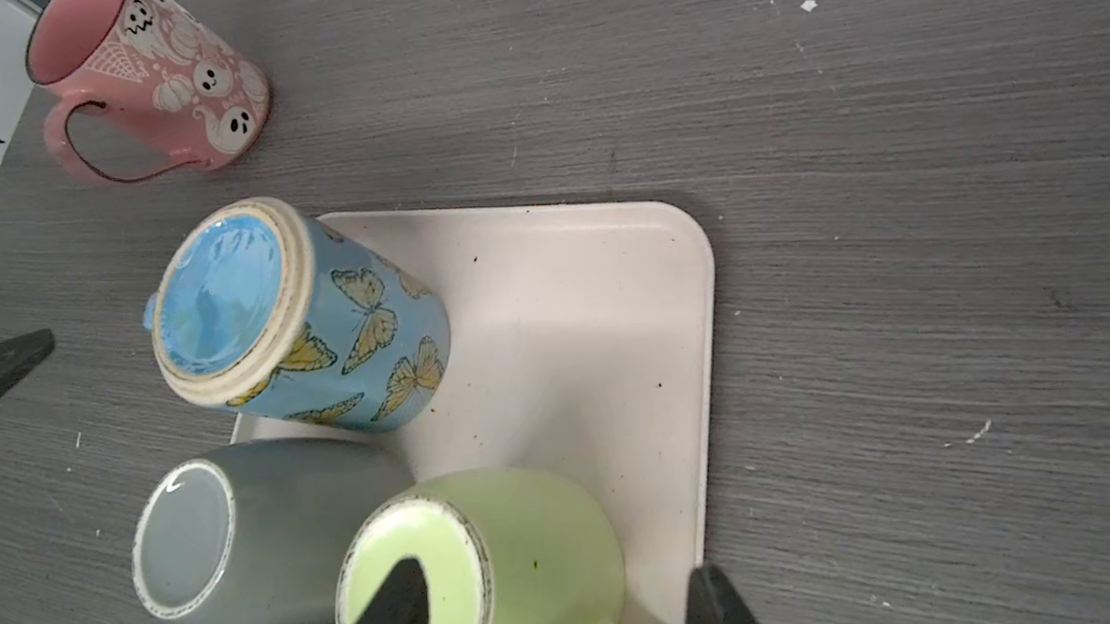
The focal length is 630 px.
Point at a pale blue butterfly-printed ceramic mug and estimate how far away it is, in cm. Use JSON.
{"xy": [289, 325], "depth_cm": 24.8}
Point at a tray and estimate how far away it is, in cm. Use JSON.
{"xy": [576, 289], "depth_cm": 32.9}
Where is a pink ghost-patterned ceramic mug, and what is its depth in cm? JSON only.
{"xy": [121, 52], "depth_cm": 37.2}
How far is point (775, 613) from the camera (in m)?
0.251
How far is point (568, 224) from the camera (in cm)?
34.3
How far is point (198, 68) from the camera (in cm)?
41.4
